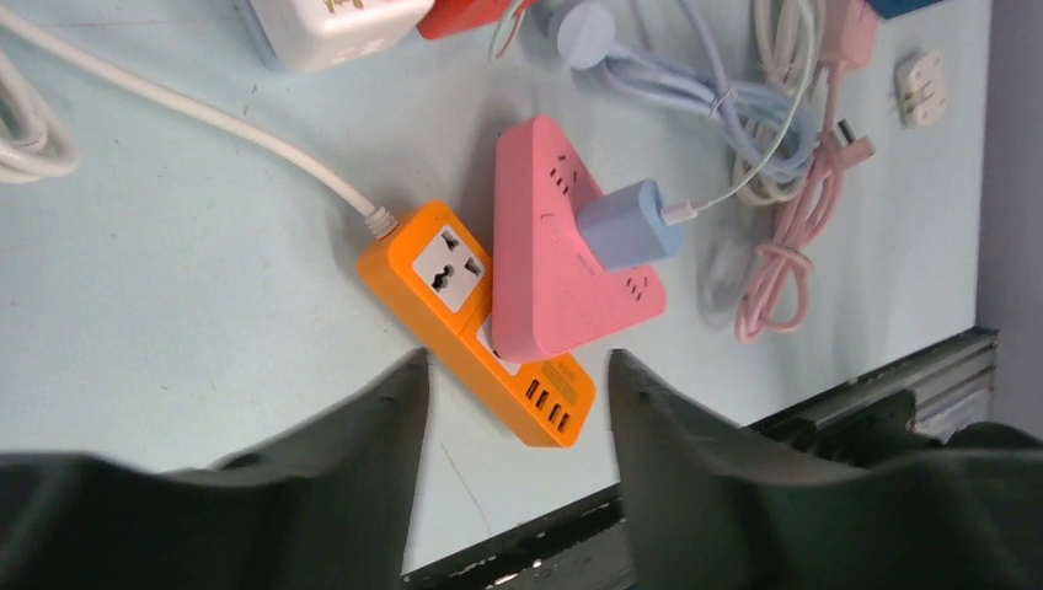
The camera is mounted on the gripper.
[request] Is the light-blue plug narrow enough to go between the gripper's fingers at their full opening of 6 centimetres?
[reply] yep
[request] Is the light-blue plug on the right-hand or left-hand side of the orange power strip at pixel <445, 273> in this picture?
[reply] right
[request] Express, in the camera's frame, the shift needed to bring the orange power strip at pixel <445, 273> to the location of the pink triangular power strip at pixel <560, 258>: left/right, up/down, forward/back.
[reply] right: 5.9 centimetres, up: 0.8 centimetres, forward: 1.0 centimetres
